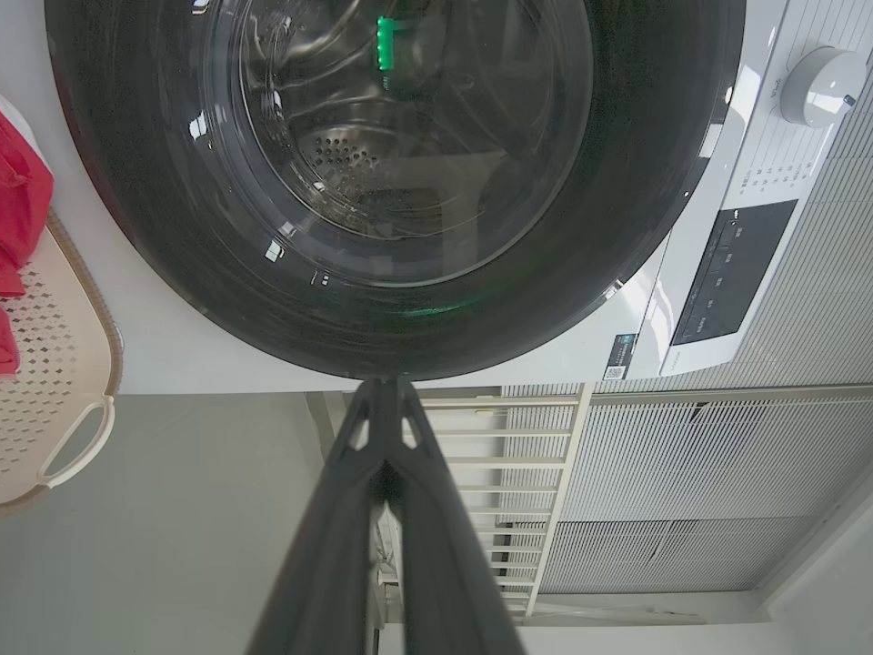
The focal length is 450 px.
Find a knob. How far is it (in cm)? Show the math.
Location: (826, 78)
Opposite edges: (813, 126), (834, 47)
Span in the image = sqrt((834 - 813)**2 + (126 - 47)**2) = 82 px
Physical span ~ 5.8 cm
Distance from the camera = focal length * physical span / span in the image = 450 * 5.8 / 82 = 31.8 cm
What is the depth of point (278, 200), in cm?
41.5
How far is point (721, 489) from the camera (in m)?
2.013
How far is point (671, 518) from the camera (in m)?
2.184
